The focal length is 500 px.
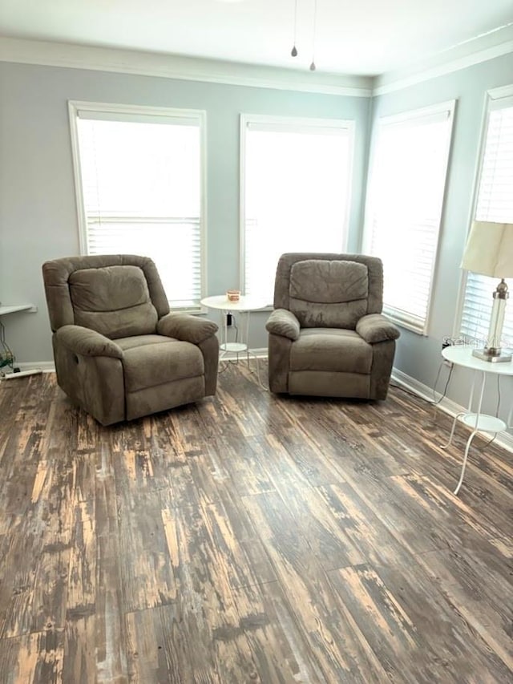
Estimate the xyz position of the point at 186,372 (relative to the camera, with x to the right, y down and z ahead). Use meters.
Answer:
(-0.49, 0.21, 3.46)

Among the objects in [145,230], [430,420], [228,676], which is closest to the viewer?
[228,676]

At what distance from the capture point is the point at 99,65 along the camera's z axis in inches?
151

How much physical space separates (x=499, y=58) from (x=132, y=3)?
2.26m

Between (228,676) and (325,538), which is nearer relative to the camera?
(228,676)

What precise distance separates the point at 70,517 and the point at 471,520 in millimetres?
1934

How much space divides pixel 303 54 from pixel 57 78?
1889 millimetres

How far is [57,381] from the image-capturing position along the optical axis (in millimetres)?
3871

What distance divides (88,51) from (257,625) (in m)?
4.00

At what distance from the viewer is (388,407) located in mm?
3760

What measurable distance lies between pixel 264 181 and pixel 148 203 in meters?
1.06

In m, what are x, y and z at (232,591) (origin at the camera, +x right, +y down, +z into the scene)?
(-0.10, 0.98, 1.95)

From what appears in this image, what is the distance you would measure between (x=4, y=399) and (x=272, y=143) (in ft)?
10.1

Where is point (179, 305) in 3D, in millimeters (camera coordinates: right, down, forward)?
(-697, -328, 4527)

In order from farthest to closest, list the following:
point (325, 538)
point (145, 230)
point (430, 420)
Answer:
point (145, 230) > point (430, 420) > point (325, 538)

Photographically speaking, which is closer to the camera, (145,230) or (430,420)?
(430,420)

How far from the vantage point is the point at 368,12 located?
2.90m

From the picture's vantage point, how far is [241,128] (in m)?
4.29

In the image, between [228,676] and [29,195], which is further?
[29,195]

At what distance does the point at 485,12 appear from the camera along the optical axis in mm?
2834

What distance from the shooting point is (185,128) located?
4188mm

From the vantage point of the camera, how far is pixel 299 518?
241cm

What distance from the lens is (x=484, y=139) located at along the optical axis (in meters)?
3.26
